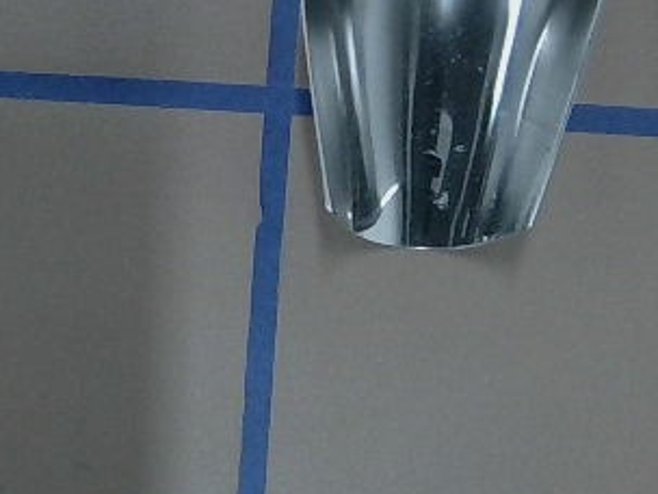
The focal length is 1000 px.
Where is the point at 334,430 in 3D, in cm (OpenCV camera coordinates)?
(0.1, 6.6, 37.1)

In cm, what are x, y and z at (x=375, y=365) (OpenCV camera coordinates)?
(1.6, 4.2, 37.0)

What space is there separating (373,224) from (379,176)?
0.017 m

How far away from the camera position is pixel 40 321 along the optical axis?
1.190ft

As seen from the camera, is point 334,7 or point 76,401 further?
point 76,401

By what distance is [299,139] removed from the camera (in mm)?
363

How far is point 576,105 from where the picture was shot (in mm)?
367

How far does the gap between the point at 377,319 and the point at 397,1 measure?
11.4cm

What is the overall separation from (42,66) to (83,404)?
0.412ft

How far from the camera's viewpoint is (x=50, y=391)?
365mm

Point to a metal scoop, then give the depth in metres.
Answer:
(455, 42), 0.334 metres

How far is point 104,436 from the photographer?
0.367 metres

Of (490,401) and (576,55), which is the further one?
(490,401)

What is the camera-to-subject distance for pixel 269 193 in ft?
1.193

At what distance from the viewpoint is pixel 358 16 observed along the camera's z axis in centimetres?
33.4

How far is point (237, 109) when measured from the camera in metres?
0.360

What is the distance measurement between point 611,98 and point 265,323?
146 millimetres

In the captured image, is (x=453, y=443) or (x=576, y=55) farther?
(x=453, y=443)
